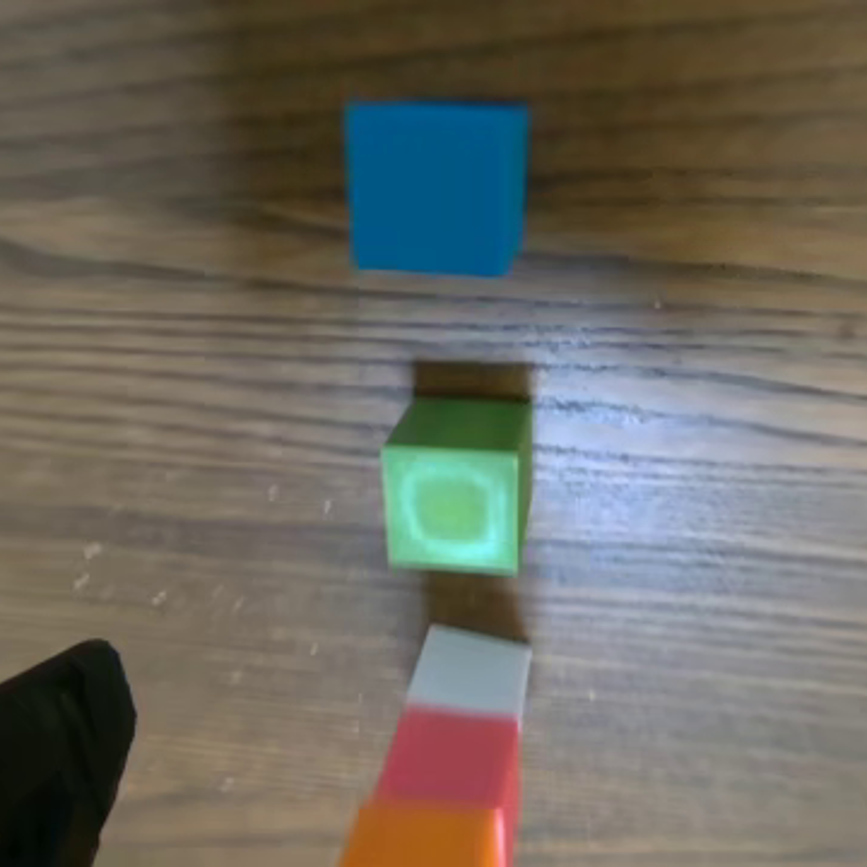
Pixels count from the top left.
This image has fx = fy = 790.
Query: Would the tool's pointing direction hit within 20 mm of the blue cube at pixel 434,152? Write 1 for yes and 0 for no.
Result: 0
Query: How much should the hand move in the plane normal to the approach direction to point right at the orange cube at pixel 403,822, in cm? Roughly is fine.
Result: left by 2 cm and down by 6 cm
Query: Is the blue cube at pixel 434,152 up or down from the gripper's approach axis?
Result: up
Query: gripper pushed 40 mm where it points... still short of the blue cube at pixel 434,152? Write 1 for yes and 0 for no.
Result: 1
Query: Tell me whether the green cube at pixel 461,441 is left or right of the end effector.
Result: left
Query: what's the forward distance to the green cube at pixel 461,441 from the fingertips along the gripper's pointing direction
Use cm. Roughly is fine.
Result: approximately 6 cm
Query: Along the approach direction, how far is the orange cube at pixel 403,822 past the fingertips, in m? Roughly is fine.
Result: approximately 0.02 m
